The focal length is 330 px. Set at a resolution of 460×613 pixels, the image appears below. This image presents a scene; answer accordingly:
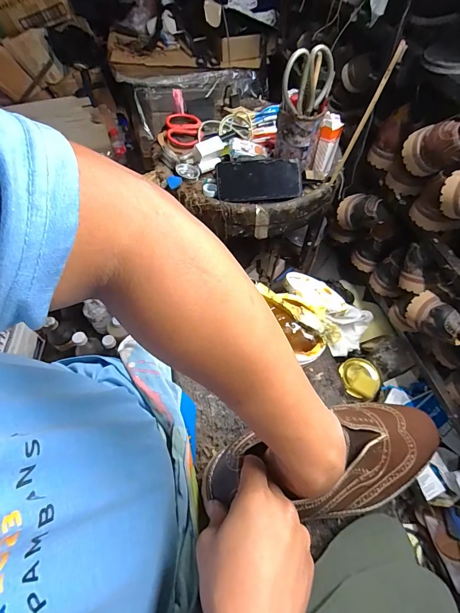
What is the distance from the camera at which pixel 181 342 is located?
192mm

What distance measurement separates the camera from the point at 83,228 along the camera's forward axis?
0.154 m

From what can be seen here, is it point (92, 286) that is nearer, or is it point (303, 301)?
point (92, 286)

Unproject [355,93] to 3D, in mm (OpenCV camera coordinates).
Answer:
(315, -534, 779)

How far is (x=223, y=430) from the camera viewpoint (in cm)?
42.1

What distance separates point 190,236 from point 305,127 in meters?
0.489

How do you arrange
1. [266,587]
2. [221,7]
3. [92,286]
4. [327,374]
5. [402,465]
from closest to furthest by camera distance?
[92,286] < [266,587] < [402,465] < [327,374] < [221,7]

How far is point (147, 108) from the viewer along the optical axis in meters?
1.158

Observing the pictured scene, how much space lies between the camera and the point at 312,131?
1.856 ft

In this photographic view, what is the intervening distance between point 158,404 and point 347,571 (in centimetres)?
26.3

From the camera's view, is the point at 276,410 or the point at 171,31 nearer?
the point at 276,410

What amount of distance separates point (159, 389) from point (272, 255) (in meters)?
0.499

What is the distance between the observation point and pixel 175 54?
1.118m

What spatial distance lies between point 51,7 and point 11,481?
4.941 ft

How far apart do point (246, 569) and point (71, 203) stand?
249mm

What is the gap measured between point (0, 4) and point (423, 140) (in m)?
1.362

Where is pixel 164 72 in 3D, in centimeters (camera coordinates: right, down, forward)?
(-22.8, -82.0, 110.3)

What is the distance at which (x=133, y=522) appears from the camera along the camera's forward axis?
24.9cm

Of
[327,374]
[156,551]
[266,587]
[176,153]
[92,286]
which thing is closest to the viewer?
[92,286]

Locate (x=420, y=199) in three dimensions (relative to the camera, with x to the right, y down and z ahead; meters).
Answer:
(0.370, -0.209, 0.611)

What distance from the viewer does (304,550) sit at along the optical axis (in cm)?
25.0

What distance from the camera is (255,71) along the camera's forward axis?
3.622ft

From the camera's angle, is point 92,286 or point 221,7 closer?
point 92,286
